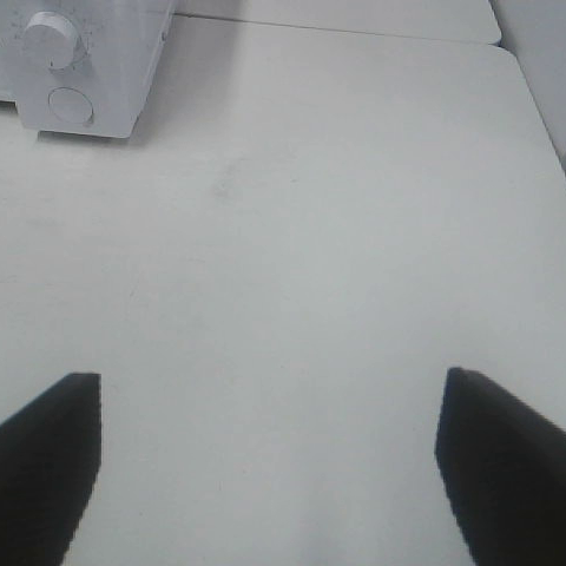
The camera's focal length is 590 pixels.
Compute the distance along the gripper's forward axis from the finger tips to the button. In m, please.
=> 0.405m
how much up/down does the arm need to go, in the end effector's frame, to face the button straight on
In m, please.
=> 0.016m up
Sideways, where's the button compared to the fingertips in m?
=> 0.156m to the left
